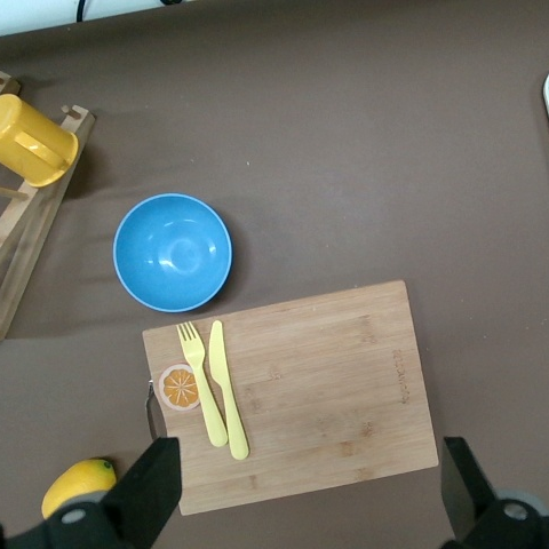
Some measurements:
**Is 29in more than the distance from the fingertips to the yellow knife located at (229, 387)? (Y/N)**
Y.

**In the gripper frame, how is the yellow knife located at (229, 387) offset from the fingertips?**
Left by 5.0in, down by 4.1in, forward by 14.6in.

